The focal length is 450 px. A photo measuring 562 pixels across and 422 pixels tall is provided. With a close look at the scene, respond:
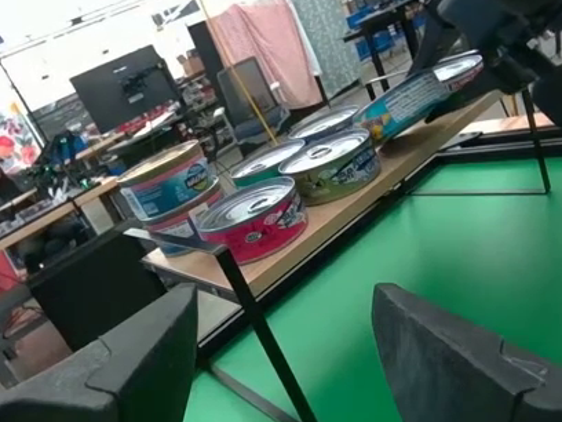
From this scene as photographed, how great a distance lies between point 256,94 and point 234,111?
0.283 meters

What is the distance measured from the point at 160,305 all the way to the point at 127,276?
260.7cm

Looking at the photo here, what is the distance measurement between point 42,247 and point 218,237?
116.85 inches

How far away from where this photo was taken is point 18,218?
283.3cm

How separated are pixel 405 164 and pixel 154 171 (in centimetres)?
21.6

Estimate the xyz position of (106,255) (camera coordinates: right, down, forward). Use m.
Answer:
(-0.985, 0.253, 2.442)

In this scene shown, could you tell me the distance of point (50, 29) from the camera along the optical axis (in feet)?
13.643

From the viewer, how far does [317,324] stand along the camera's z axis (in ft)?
1.595

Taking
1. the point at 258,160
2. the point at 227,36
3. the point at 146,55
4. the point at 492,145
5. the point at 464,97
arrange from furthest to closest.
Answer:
the point at 227,36, the point at 146,55, the point at 492,145, the point at 258,160, the point at 464,97

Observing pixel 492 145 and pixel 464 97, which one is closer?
pixel 464 97

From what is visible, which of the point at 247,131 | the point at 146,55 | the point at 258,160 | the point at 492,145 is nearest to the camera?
the point at 258,160

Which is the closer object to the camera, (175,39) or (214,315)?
(214,315)

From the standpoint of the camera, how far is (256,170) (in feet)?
1.463

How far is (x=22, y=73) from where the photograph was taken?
409.9cm

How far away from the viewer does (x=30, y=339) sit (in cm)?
309.2

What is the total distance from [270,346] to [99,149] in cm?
325.4

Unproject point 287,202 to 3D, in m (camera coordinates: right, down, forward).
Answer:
(0.004, -0.006, 0.330)

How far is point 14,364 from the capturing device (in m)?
2.845

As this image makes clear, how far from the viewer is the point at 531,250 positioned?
17.95 inches

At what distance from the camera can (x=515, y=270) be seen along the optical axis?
17.22 inches

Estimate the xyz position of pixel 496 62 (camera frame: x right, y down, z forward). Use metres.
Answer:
(0.160, -0.110, 0.348)

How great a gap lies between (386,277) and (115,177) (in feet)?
8.361

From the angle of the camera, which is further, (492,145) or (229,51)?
(229,51)
